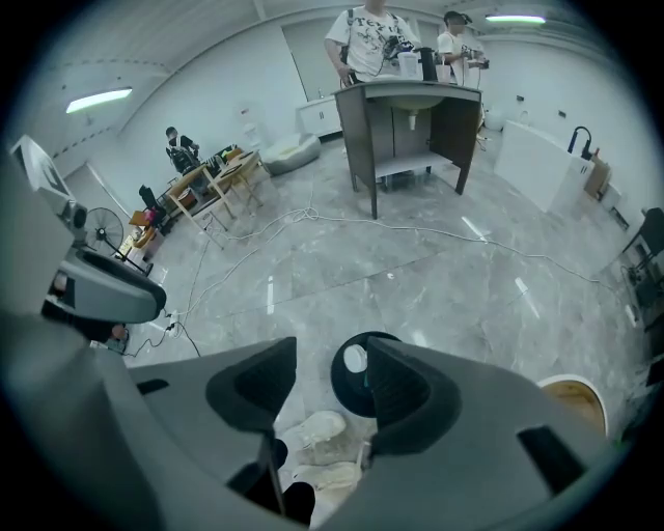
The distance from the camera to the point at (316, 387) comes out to 52.1 centimetres.
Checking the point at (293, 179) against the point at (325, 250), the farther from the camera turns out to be the point at (293, 179).
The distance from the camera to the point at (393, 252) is 79.2 centimetres.
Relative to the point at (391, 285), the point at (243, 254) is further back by 41.5 centimetres.
